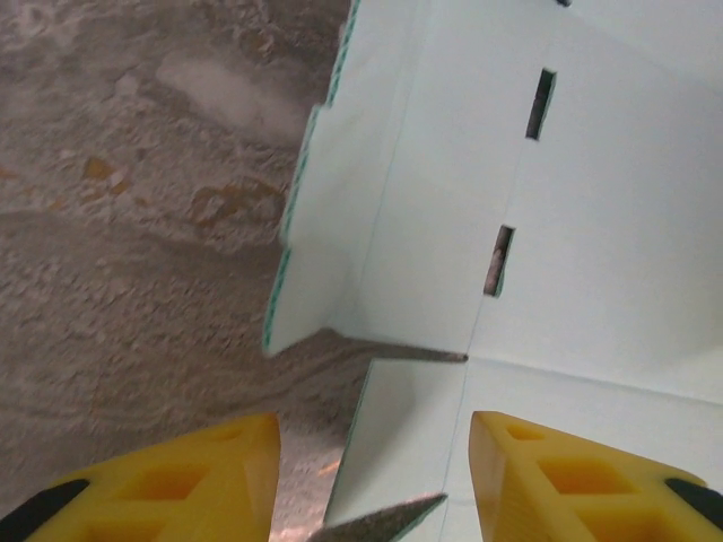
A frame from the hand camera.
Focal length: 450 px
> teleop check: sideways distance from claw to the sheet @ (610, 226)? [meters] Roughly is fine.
It comes to 0.08 m right.
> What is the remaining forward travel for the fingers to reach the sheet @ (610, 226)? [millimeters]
That'd be 66 mm.
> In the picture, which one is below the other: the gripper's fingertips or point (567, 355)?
In the picture, the gripper's fingertips are below point (567, 355).
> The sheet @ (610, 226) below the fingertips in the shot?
No.
